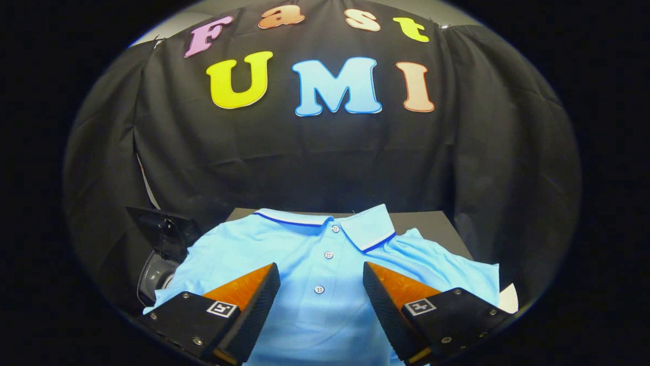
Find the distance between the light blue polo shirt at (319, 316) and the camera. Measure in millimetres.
The light blue polo shirt at (319, 316) sits about 108 millimeters away.
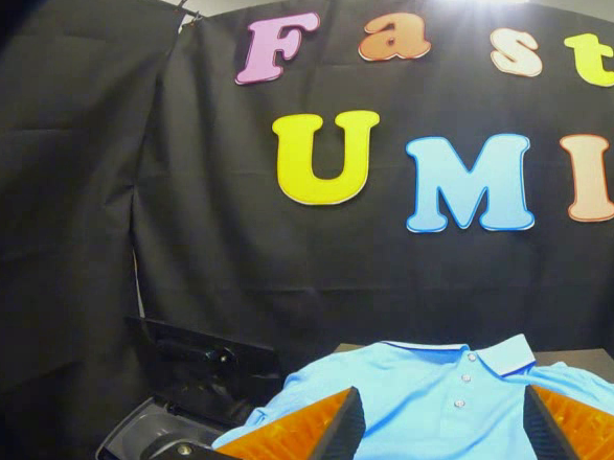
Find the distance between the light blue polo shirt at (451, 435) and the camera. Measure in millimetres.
The light blue polo shirt at (451, 435) sits about 205 millimeters away.
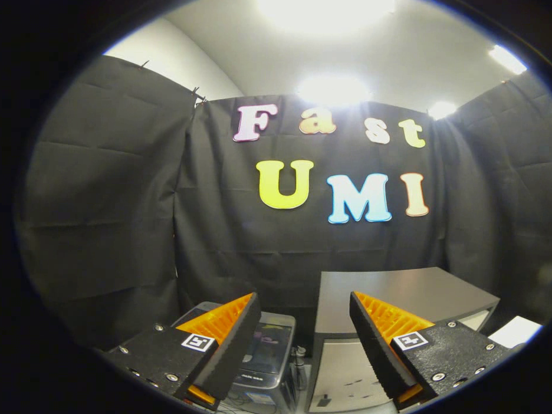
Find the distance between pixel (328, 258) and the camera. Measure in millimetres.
Pixel (328, 258) sits about 984 millimeters away.
